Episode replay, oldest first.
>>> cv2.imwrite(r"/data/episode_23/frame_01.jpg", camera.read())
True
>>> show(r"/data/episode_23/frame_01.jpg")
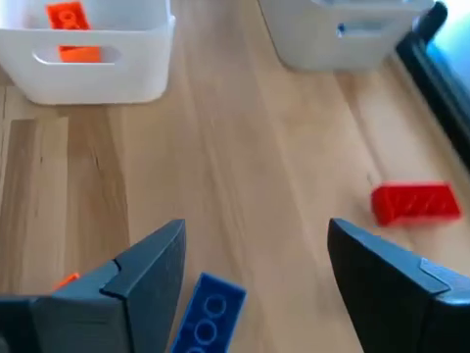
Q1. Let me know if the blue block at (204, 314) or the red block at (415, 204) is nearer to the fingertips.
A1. The blue block.

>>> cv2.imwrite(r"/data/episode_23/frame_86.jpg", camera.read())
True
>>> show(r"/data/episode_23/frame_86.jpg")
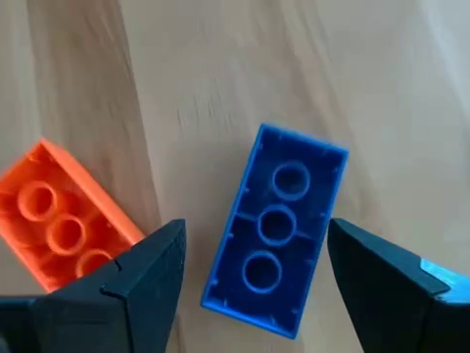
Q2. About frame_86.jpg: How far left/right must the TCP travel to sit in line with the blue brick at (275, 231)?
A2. 0.2 inches to the right.

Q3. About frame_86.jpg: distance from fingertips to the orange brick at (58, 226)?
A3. 2.7 inches.

